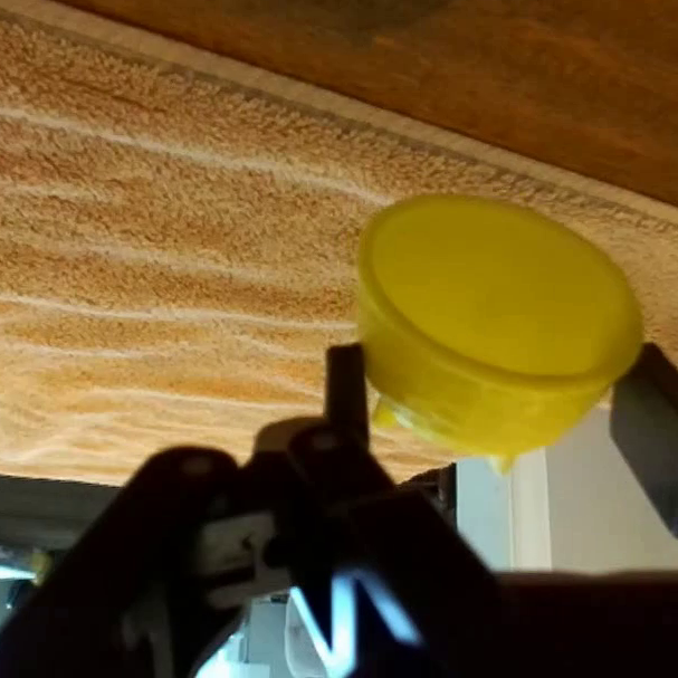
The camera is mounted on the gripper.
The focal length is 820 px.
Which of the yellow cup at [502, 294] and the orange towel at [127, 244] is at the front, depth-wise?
The yellow cup is nearer the lens.
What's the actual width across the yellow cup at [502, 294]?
5.2 cm
